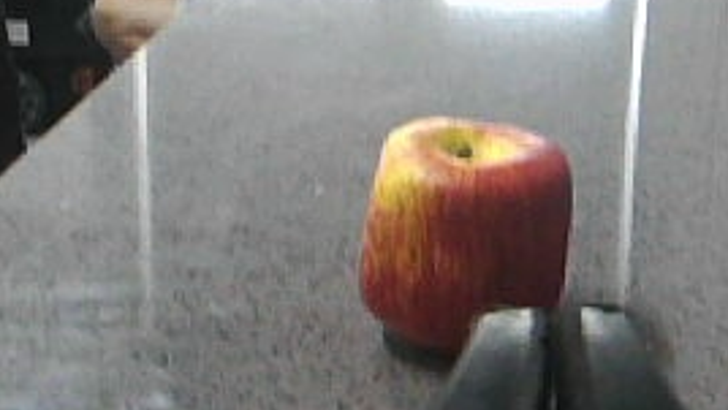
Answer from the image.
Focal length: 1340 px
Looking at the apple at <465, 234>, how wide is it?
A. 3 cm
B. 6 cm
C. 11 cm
B.
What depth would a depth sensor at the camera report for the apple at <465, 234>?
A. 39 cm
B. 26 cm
A.
